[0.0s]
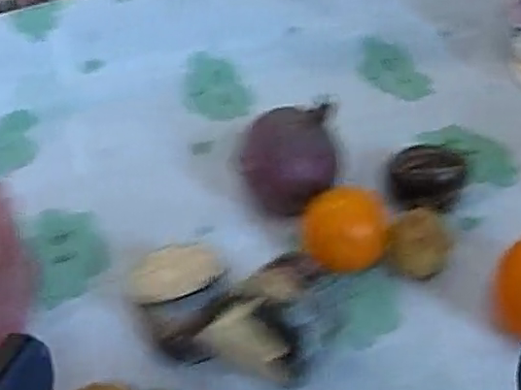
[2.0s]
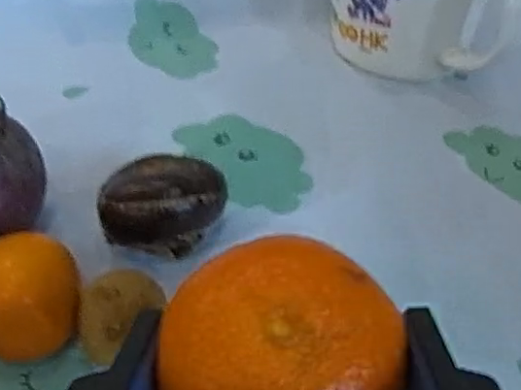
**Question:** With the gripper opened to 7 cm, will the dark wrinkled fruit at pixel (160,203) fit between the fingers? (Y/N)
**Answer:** Y.

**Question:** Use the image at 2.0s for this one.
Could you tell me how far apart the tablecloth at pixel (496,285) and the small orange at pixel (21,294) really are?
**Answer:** 15 cm.

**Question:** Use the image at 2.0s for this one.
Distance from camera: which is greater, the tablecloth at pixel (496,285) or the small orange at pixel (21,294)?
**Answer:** The tablecloth.

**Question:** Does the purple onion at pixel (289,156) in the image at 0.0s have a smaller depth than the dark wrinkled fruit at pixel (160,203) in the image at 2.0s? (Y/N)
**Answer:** N.

